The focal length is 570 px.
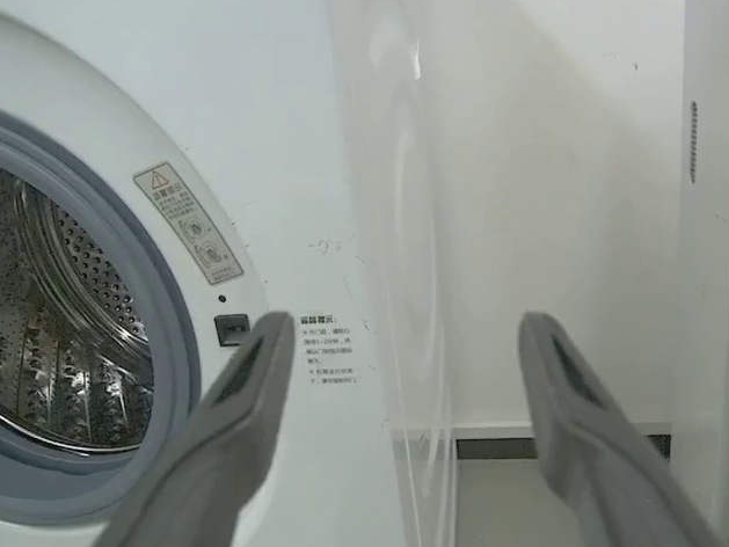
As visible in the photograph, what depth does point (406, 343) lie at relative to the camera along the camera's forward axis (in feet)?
1.468

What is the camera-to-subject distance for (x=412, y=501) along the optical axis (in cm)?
43.2

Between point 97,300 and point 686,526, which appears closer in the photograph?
point 686,526

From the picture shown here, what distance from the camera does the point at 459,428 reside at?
0.928 m

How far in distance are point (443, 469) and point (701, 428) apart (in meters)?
0.295

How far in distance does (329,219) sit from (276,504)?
211mm

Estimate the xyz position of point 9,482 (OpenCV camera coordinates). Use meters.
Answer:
(-0.313, 0.185, 0.504)

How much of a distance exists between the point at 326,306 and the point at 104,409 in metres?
0.542

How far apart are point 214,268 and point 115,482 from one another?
0.678ft

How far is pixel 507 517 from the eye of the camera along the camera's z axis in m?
0.817

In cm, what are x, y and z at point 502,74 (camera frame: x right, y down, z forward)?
(18.6, -26.8, 77.2)

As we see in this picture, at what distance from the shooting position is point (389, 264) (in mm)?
403

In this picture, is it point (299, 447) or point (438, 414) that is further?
point (438, 414)

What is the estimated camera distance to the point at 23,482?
1.664 ft

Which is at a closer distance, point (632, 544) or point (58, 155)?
point (632, 544)

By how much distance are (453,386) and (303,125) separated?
26.98 inches

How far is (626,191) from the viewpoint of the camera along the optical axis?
78.3 centimetres

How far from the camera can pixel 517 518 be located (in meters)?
0.814

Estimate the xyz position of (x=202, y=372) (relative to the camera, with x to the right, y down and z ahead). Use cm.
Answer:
(-11.3, 7.0, 40.0)

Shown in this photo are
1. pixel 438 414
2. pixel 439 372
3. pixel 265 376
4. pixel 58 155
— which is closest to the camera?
pixel 265 376

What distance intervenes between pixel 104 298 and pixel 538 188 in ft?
2.022

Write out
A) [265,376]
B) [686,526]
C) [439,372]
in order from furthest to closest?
1. [439,372]
2. [265,376]
3. [686,526]

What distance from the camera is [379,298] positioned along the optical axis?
35.5 cm
